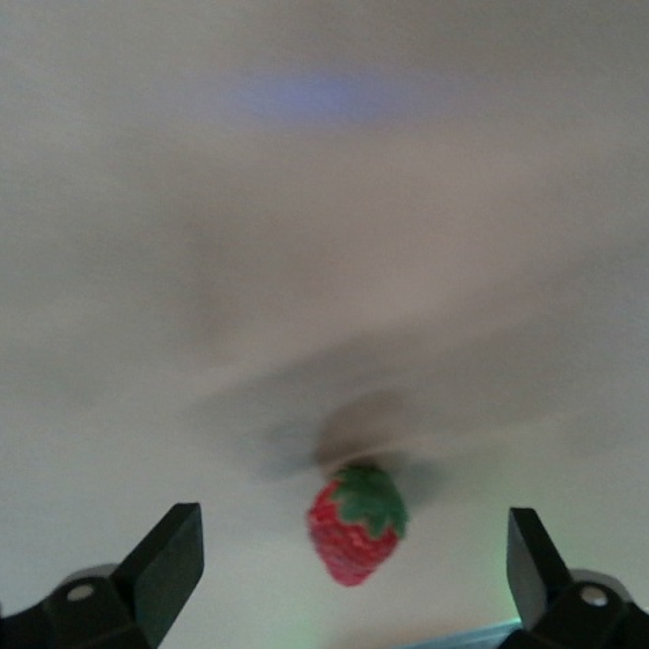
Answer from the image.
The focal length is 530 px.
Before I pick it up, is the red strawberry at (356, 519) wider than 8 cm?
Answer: no
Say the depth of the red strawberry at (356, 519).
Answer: 16.6 cm
